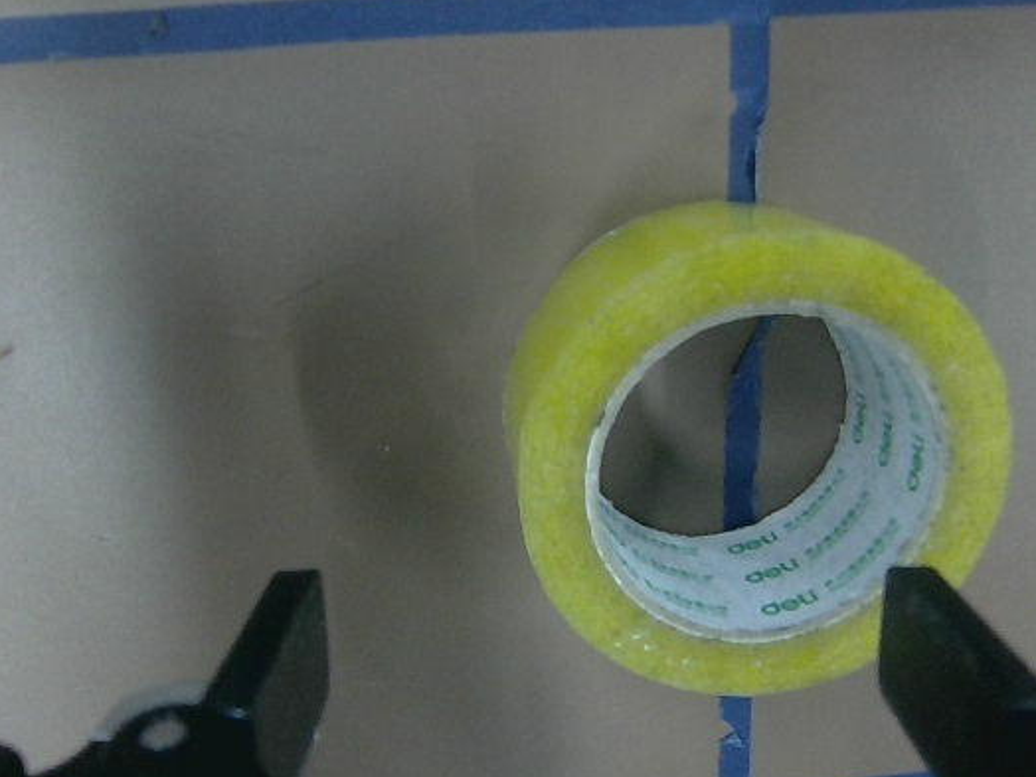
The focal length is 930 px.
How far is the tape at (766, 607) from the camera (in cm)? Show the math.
Real size ≈ 11.0 cm
Edge pixels: (673, 685), (826, 228)
Apparent size = √((826 − 673)² + (685 − 228)²) = 482 px
Distance from the camera = focal length × real size ÷ apparent size = 930 × 11.0 ÷ 482 = 21.2 cm
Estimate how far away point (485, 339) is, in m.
0.238
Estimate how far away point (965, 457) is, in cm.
20.6
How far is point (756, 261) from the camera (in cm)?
18.8
